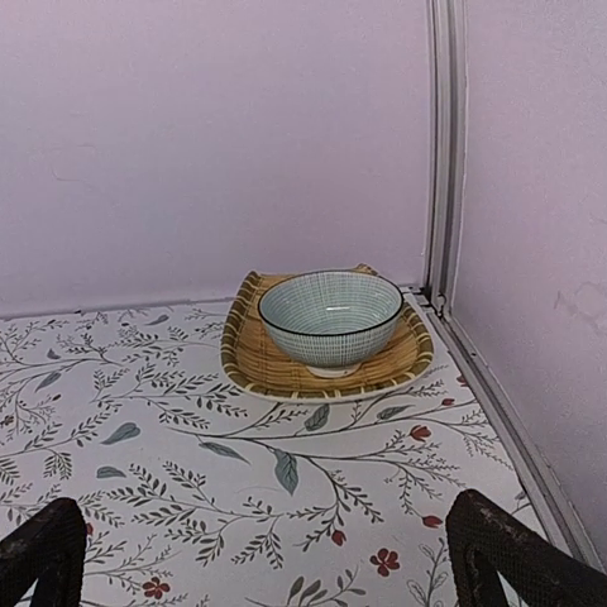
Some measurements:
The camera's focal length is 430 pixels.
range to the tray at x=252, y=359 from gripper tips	25.3 cm
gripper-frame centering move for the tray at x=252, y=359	left 0.8 cm / down 10.3 cm
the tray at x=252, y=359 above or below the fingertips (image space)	above
